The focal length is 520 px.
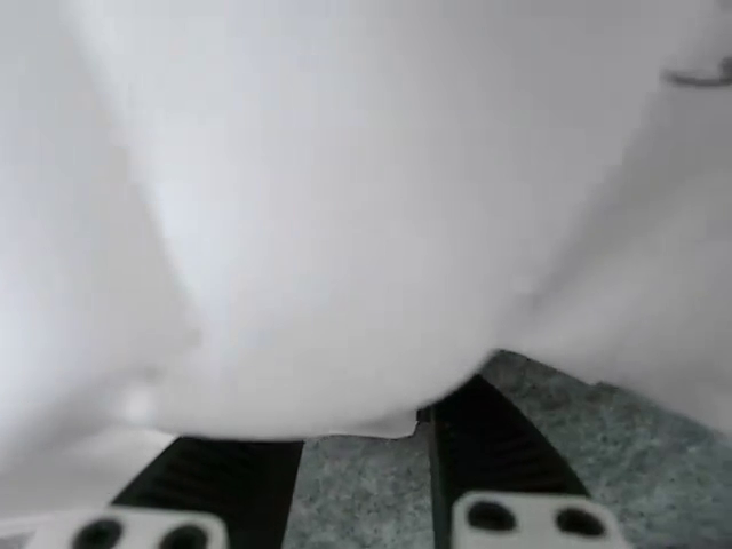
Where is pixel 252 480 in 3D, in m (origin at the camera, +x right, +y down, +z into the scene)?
(-0.022, 0.046, 0.112)

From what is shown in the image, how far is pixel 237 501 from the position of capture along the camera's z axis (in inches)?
4.18

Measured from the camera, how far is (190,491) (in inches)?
4.25

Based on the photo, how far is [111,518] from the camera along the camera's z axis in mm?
94

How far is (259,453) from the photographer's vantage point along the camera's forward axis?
12.2cm

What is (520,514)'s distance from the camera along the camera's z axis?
0.095m

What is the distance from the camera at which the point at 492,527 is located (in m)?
0.096

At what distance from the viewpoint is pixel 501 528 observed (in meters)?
0.095

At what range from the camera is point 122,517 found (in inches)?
3.69

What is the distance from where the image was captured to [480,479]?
0.109m
